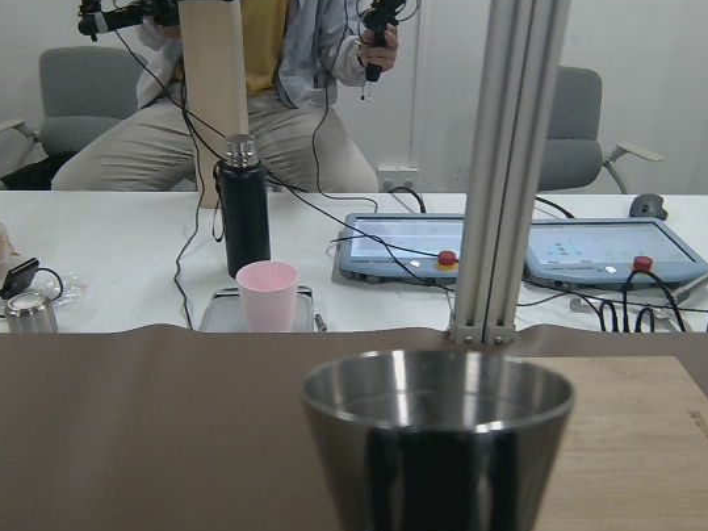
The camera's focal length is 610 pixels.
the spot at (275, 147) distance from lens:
1.48 metres
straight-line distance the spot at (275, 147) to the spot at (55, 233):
0.54 metres
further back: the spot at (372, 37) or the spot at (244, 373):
The spot at (372, 37)
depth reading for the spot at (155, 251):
1.09 metres
